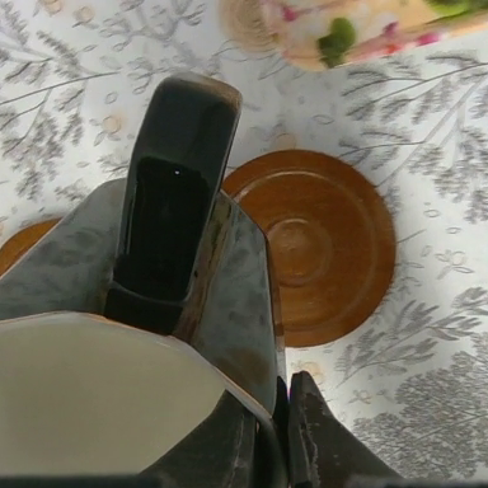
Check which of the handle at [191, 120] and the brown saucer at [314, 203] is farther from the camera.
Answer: The brown saucer.
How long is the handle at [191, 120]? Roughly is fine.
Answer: 2 in.
